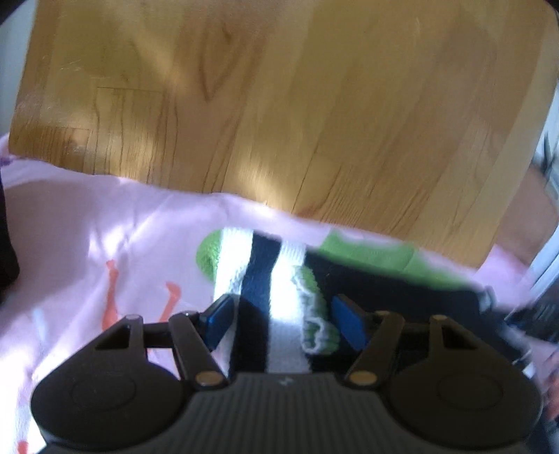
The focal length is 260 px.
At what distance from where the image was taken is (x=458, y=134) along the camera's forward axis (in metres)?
0.263

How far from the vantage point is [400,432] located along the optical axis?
3.8 cm

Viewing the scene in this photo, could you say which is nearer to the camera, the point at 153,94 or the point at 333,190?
the point at 153,94

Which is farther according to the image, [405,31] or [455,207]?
[455,207]

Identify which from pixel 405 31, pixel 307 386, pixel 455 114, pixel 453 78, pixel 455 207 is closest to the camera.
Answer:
pixel 307 386

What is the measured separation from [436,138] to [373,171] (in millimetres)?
98

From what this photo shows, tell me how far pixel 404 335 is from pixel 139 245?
0.184 m

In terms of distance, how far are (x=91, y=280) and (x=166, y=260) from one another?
6.0 centimetres

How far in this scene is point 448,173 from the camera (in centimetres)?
29.6

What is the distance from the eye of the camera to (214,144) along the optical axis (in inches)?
9.99

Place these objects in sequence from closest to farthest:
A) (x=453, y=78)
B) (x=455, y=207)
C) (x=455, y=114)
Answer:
1. (x=453, y=78)
2. (x=455, y=114)
3. (x=455, y=207)

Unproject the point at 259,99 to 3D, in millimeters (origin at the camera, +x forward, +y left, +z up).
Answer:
(233, 25, 140)

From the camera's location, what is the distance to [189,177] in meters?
0.267

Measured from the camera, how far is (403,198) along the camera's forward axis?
315mm

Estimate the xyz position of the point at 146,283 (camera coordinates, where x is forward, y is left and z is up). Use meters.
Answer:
(0.153, 0.092, -0.029)

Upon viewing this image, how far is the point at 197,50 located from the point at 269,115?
10.3 cm

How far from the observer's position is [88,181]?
0.212 metres

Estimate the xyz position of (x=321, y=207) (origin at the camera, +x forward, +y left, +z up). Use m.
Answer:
(0.312, -0.044, 0.039)

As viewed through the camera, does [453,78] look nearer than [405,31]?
No

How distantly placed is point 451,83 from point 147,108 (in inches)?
13.63

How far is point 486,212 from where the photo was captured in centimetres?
32.9

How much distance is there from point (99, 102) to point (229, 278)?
244 millimetres

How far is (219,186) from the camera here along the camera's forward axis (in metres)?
0.281
